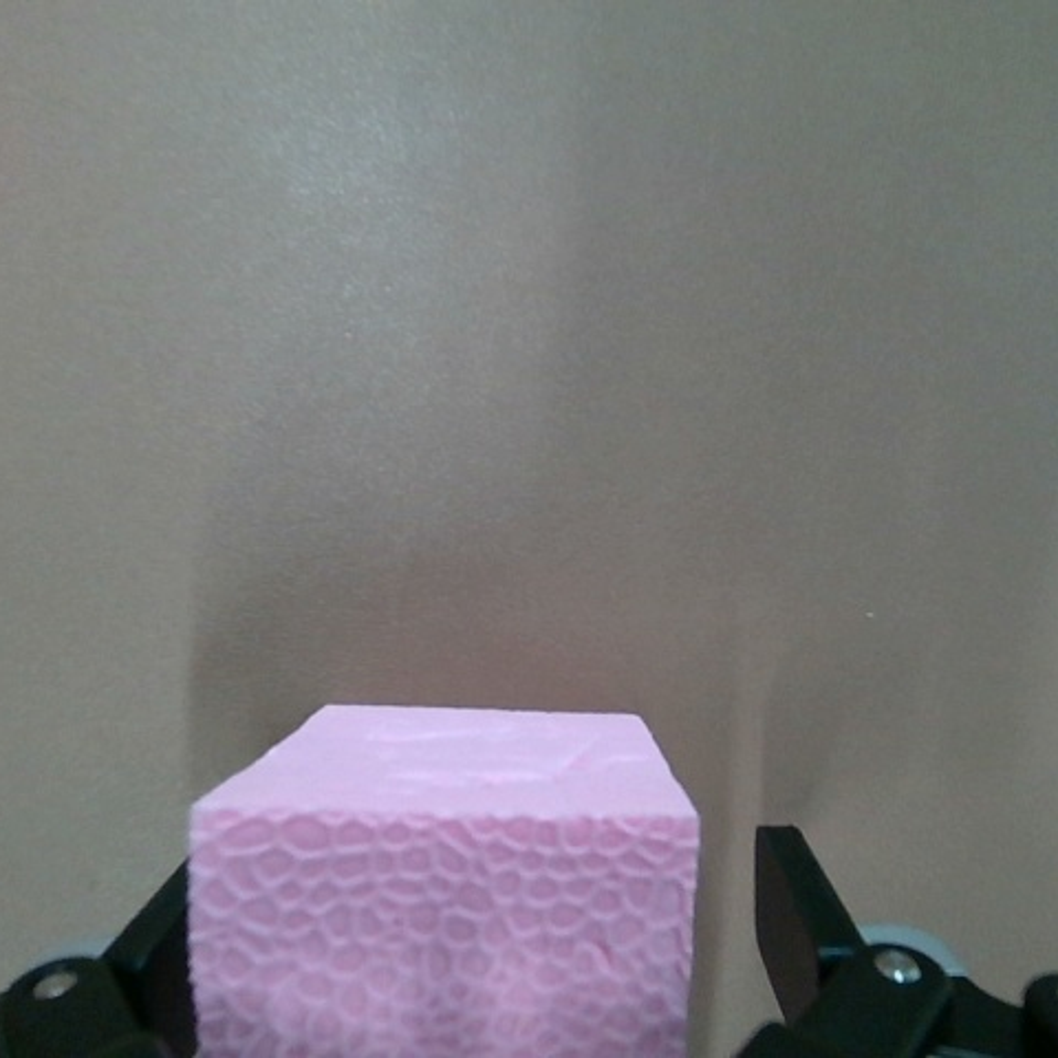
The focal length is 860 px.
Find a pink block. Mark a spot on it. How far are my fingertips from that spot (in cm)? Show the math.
Where the fingertips would meet: at (504, 843), depth ≈ 16.4 cm
Pink block: at (426, 882), depth ≈ 9.9 cm
Ahead = object depth - fingertip depth = 9.9 - 16.4 = -6.5 cm
Right of the fingertips ≈ -0.5 cm
Down from the fingertips ≈ -1.9 cm
Total distance = sqrt(ahead^2 + right^2 + down^2) = sqrt((-6.5)^2 + (-0.5)^2 + (-1.9)^2) = 6.8 cm
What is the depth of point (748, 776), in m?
0.164
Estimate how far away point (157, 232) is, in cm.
15.9
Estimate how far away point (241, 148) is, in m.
0.159
